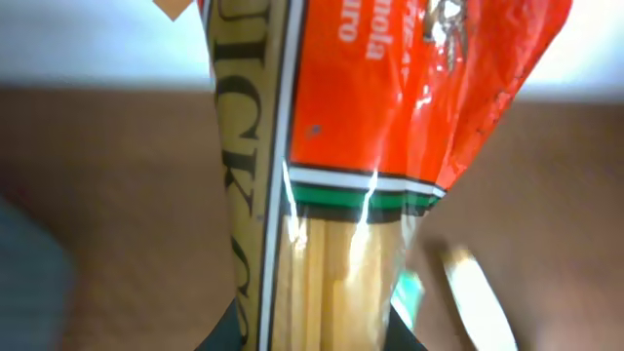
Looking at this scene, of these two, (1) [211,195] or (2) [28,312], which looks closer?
(2) [28,312]

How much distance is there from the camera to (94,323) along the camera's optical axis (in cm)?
41.8

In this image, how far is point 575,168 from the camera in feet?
2.218

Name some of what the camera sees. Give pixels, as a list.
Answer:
- packet (322,195)

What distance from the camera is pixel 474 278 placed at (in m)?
0.487

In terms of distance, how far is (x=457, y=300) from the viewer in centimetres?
48.6

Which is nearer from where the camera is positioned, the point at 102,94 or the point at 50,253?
the point at 50,253

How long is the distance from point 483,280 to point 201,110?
0.553 meters

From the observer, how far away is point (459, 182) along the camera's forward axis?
608mm

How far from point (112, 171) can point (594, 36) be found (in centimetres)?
90.9

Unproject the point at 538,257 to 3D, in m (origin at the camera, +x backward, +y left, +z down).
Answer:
(-0.574, -0.411, 0.149)

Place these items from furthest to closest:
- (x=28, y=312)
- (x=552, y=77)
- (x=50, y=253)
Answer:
(x=552, y=77)
(x=50, y=253)
(x=28, y=312)

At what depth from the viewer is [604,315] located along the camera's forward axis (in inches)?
21.64

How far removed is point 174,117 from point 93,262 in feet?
0.861

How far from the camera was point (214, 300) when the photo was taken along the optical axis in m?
0.455

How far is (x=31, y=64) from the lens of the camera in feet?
1.692

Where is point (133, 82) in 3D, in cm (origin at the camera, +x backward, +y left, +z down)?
(-57.3, 33.0, -17.2)

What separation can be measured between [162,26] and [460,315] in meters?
0.651
